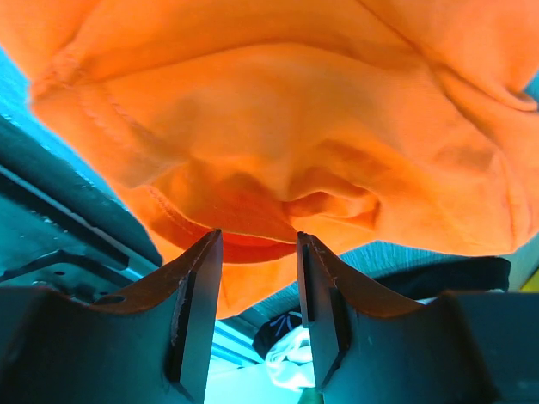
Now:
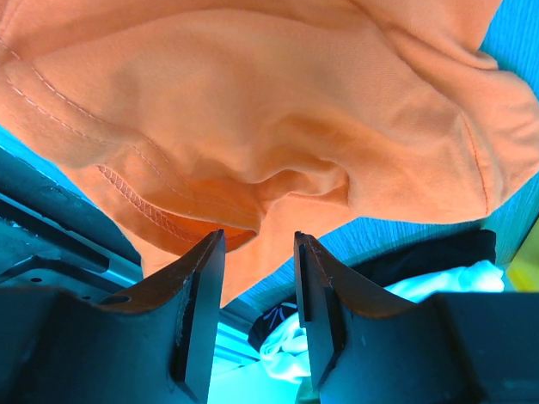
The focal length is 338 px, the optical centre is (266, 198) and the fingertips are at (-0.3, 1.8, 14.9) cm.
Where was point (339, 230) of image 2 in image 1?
[357, 249]
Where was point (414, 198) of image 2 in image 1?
[441, 229]
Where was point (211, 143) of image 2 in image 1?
[251, 163]
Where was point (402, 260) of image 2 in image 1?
[414, 281]
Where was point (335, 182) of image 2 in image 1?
[364, 207]
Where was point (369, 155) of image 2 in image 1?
[402, 185]
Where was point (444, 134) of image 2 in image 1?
[479, 172]
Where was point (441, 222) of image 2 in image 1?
[464, 254]
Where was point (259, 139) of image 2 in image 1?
[297, 162]
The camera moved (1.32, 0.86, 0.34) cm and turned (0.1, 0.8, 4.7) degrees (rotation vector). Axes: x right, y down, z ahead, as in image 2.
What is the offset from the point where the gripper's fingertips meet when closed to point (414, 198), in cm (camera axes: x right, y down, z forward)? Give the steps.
Same point in image 1: (441, 229)
Lens distortion: small
With the camera's turn undone = (441, 229) rotated by (-0.1, -0.8, -4.7) degrees = (437, 215)
Shift in x = 437 − 414 = 23 px
Pixels from centre = 437 − 266 = 171 px
Depth = (focal length × move right − pixels from centre × move ahead) / shift = (338 × 1.32 − 171 × 0.34) / 23 = (446.16 − 58.14) / 23 = 388.02 / 23 = 16.9 cm
Right of the camera = (x − centre x) × depth / focal length = (414 − 266) × 16.9 / 338 = 7.4 cm
Down from the camera = (y − centre y) × depth / focal length = (198 − 198) × 16.9 / 338 = 0.0 cm
Offset = (right, down, depth) − fingertips = (7.4, 0.0, 16.9) − (-0.3, 1.8, 14.9) = (7.7, -1.8, 2.0) cm
Would closing now pinch that exact spot? no
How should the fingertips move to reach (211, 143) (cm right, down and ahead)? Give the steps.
Same point in image 1: (251, 163)
Lens distortion: small
With the camera's turn undone = (251, 163) rotated by (-0.1, -0.8, -4.7) degrees = (243, 165)
Shift in x = 243 − 211 = 32 px
Pixels from centre = 243 − 266 = -23 px
Depth = (focal length × move right − pixels from centre × move ahead) / shift = (338 × 1.32 − (-23) × 0.34) / 32 = (446.16 − (-7.82)) / 32 = 453.98 / 32 = 14.2 cm
Right of the camera = (x − centre x) × depth / focal length = (211 − 266) × 14.2 / 338 = -2.3 cm
Down from the camera = (y − centre y) × depth / focal length = (143 − 198) × 14.2 / 338 = -2.3 cm
Offset = (right, down, depth) − fingertips = (-2.3, -2.3, 14.2) − (-0.3, 1.8, 14.9) = (-2.0, -4.1, -0.7) cm
Would closing now pinch that exact spot? no
